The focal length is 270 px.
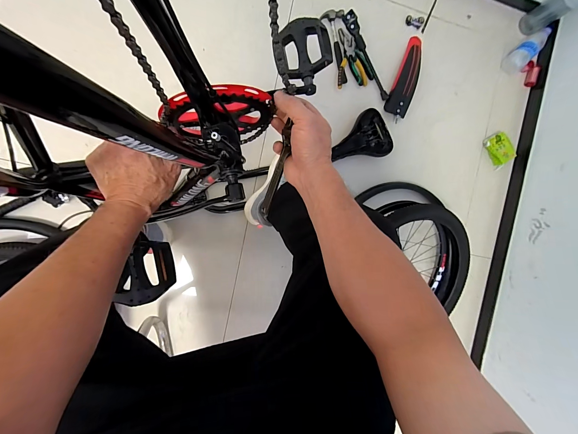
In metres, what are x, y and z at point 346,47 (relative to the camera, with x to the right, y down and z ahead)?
(0.185, -0.543, 0.851)

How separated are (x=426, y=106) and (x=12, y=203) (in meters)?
1.31

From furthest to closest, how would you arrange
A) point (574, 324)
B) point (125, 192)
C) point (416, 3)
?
1. point (416, 3)
2. point (574, 324)
3. point (125, 192)

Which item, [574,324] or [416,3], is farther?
[416,3]

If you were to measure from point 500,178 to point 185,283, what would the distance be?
120.6 cm

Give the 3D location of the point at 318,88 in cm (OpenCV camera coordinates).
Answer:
(9.8, -42.4, 87.8)

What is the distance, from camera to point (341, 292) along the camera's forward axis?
1.056ft

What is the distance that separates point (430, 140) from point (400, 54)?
309mm

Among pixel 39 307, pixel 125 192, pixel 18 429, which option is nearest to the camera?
pixel 18 429

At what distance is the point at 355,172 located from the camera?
93.3 cm

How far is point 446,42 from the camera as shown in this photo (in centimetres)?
91.7

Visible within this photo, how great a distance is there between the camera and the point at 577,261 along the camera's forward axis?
0.77m

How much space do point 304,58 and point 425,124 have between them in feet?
2.25

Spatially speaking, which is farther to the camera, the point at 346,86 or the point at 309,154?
the point at 346,86

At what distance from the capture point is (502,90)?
0.96 metres

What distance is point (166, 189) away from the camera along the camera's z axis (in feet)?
1.14

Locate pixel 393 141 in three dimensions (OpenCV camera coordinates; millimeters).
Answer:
(350, -252, 890)

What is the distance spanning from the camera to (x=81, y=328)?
229 millimetres

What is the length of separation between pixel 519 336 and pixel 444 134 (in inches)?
28.62

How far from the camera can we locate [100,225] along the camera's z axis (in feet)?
0.94

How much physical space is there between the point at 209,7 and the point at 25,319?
921 millimetres

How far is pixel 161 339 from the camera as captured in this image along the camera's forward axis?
81.9 centimetres

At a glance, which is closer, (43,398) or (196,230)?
(43,398)
